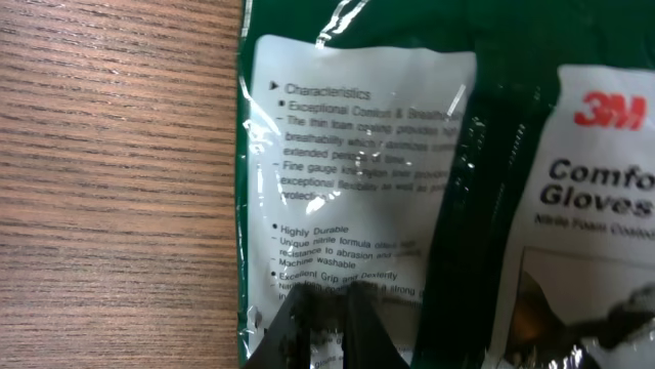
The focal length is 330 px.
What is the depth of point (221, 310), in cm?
9.9
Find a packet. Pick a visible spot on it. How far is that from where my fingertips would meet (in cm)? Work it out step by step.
Where the fingertips would meet: pixel (326, 302), depth ≈ 9.5 cm
Packet: pixel (358, 67), depth ≈ 7.4 cm
Forward = object depth − fingertip depth = 7.4 − 9.5 = -2.1 cm
Right of the fingertips ≈ 0.7 cm
Down from the fingertips ≈ -6.0 cm
Straight-line distance = √(forward² + right² + down²) = √((-2.1)² + 0.7² + (-6.0)²) = 6.4 cm
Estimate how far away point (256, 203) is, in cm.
8.3
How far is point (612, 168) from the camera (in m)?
0.078
